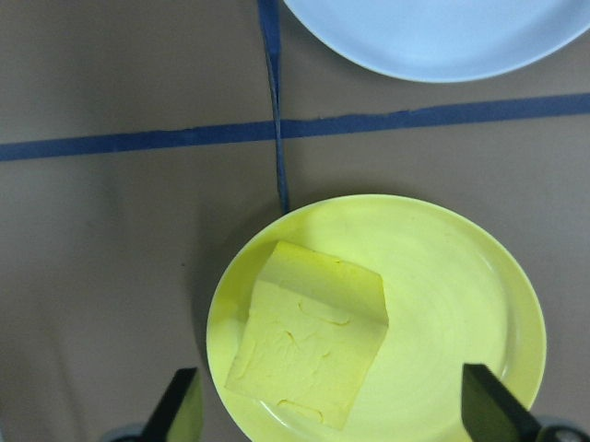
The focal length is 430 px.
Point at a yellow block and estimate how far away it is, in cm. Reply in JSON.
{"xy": [309, 331], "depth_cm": 20.2}
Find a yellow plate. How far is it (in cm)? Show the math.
Location: (460, 305)
Edges: (208, 318), (543, 318)
Span in pixels = 543 - 208 = 335 px
Actual span: about 19.2 cm
Distance = focal length * actual span / span in pixels = 430 * 19.2 / 335 = 24.6 cm
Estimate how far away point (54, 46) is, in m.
0.26
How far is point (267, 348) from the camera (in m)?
0.20
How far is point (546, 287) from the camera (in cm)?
24.8
